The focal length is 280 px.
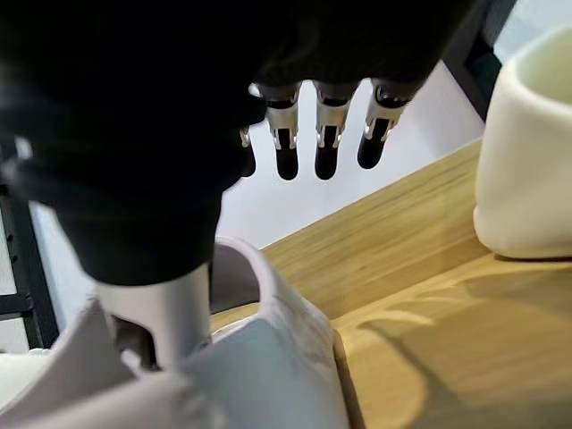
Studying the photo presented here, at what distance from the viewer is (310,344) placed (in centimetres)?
11.3

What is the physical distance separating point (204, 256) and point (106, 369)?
72 mm

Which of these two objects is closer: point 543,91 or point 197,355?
point 197,355

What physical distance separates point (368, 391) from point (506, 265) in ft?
0.362

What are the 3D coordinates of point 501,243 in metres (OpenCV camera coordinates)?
(0.130, 0.009, 0.160)

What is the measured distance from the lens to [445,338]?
12.6 centimetres

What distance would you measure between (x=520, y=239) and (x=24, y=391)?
0.206 meters

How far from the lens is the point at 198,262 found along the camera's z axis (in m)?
0.064

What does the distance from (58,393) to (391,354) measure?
128mm

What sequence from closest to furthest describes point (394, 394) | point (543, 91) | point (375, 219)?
point (394, 394) < point (543, 91) < point (375, 219)

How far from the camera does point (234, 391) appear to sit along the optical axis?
2.72 inches

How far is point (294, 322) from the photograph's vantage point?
0.111 m

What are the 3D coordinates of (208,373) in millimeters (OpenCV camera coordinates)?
(-16, 36, 69)

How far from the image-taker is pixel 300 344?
4.10 inches

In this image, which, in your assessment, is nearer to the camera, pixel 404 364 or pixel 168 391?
pixel 168 391

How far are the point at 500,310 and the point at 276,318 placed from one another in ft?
0.297

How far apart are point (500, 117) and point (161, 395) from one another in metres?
0.170

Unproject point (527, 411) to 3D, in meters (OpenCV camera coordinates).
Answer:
(0.057, 0.041, 0.062)

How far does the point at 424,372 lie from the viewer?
0.112 m

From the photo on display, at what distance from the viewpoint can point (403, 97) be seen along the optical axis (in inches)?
3.74

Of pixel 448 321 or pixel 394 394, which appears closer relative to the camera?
pixel 394 394

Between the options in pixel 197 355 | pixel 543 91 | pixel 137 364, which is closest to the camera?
pixel 137 364

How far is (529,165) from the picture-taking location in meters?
0.123
